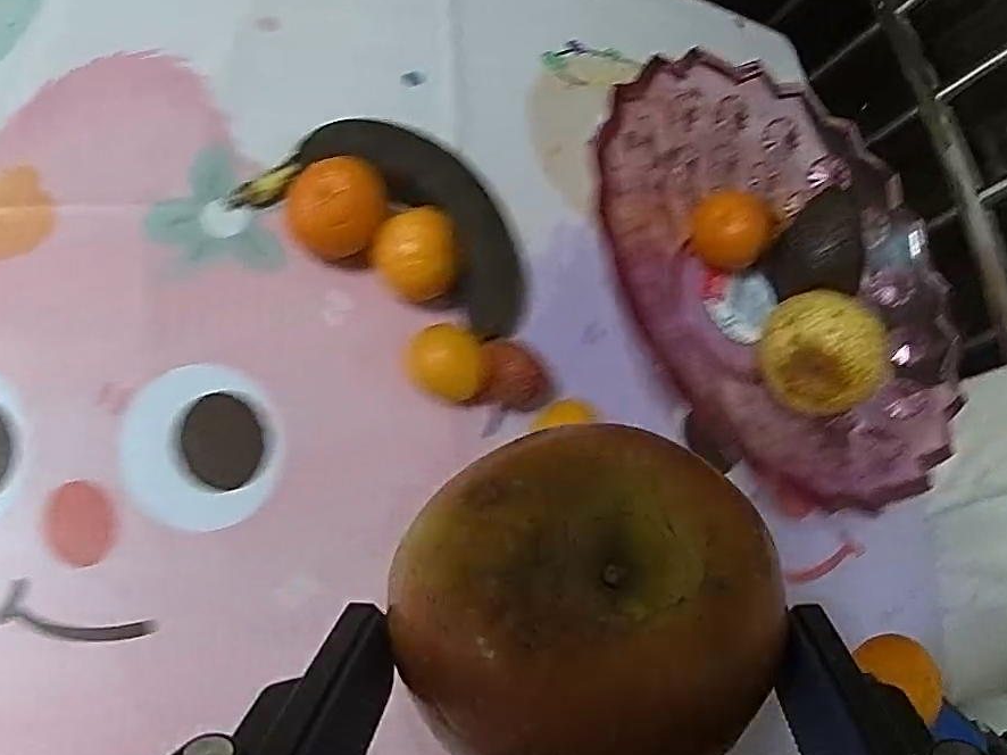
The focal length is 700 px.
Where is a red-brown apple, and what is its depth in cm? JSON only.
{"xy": [588, 611], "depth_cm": 9.2}
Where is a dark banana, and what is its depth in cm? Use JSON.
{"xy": [483, 226], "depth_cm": 31.2}
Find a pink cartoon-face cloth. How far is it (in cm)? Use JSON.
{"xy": [101, 396], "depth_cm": 23.8}
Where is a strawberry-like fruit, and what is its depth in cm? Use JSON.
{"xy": [518, 371], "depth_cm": 30.0}
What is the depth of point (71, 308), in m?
0.237
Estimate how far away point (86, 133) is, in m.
0.250
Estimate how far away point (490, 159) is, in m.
0.353
